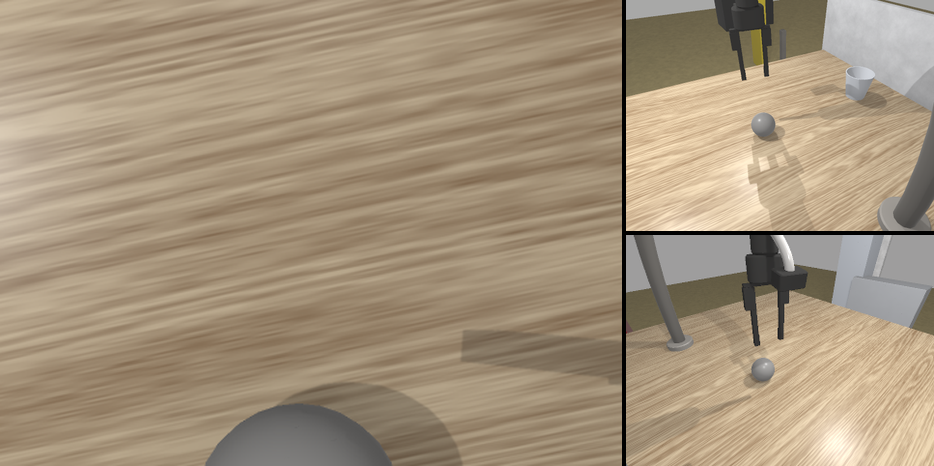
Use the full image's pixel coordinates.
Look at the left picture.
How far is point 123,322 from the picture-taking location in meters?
0.292

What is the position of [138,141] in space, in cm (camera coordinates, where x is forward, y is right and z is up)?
(28.5, -5.9, 3.1)

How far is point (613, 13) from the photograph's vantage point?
0.284 meters

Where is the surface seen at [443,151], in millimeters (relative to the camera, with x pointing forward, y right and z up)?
(288, 46, 28)

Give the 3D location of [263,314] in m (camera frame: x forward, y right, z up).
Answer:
(0.294, -0.017, -0.029)

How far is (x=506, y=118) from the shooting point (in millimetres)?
288

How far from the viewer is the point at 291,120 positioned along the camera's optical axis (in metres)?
0.285

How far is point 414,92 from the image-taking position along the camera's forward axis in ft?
0.937

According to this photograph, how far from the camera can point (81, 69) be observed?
28.1 cm

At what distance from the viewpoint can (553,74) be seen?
28.6 cm

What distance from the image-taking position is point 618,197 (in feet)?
0.959

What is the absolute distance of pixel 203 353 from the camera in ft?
0.967
